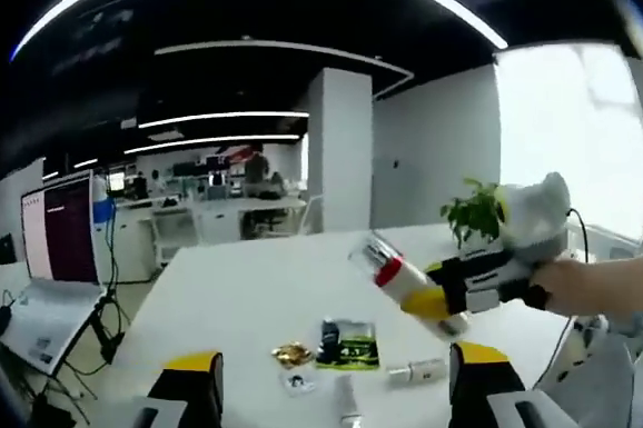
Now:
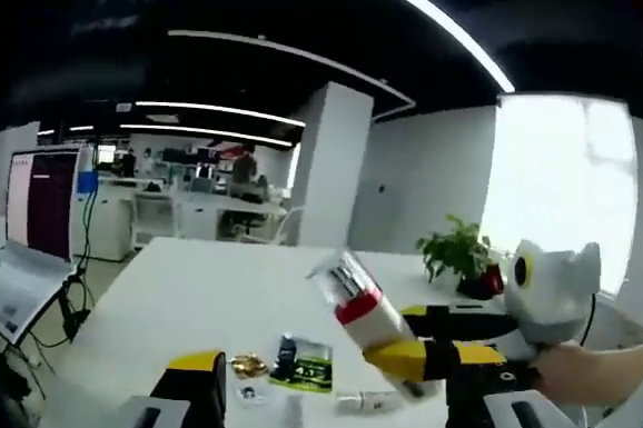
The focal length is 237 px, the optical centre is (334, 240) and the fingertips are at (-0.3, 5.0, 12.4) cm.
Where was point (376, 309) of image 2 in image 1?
[403, 271]
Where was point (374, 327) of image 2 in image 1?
[404, 284]
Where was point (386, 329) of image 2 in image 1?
[414, 284]
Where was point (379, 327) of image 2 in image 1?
[409, 283]
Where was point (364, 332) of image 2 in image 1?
[398, 290]
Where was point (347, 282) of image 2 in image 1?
[377, 255]
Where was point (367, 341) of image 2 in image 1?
[402, 296]
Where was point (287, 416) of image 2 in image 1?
[338, 398]
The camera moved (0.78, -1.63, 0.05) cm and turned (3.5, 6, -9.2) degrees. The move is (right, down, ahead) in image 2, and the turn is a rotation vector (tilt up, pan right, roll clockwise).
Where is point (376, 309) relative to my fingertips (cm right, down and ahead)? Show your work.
In image 1: (403, 271)
Lens distortion: too large to triangulate
Depth by eye ≈ 16.7 cm
Right of the camera ≈ 3.1 cm
Down from the camera ≈ 5.1 cm
Offset = (right, down, depth) - fingertips = (3.1, 5.1, 16.7) - (-0.3, 5.0, 12.4) = (3.4, 0.1, 4.3) cm
Between the fingers? no
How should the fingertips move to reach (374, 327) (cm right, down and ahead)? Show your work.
In image 1: (404, 284)
Lens distortion: too large to triangulate
Depth by eye ≈ 16.8 cm
Right of the camera ≈ 3.0 cm
Down from the camera ≈ 6.6 cm
Offset = (right, down, depth) - fingertips = (3.0, 6.6, 16.8) - (-0.3, 5.0, 12.4) = (3.3, 1.6, 4.4) cm
Between the fingers? no
